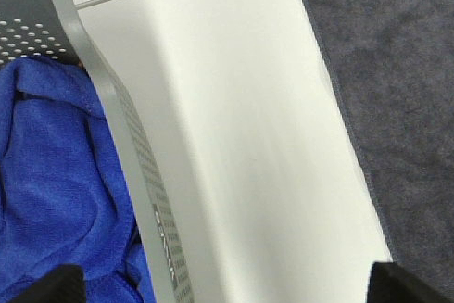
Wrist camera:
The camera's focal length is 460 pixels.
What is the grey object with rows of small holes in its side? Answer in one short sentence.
It is a plastic basket.
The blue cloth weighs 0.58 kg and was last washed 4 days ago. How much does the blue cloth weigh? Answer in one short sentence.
The blue cloth weighs 0.58 kg.
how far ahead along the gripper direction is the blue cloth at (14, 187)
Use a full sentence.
Moving straight along its axis, the tool tip reaches the level of the blue cloth at (14, 187) after 21.7 centimeters.
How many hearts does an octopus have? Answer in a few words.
Three hearts
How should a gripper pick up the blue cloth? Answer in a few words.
Pinch a raised fold and lift
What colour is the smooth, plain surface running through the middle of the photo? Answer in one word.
White
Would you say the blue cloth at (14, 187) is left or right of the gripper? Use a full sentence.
The side of the gripper that the blue cloth at (14, 187) is on is the left.
